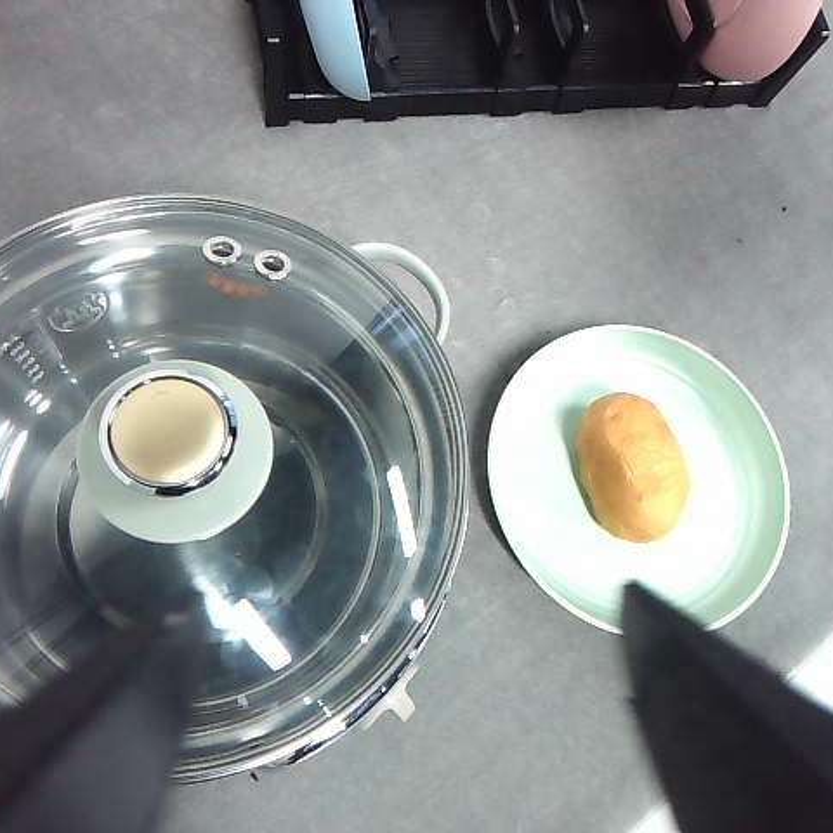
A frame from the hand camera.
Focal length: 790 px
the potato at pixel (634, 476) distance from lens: 47 centimetres
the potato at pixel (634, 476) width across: 6 centimetres
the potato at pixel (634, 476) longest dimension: 9 centimetres
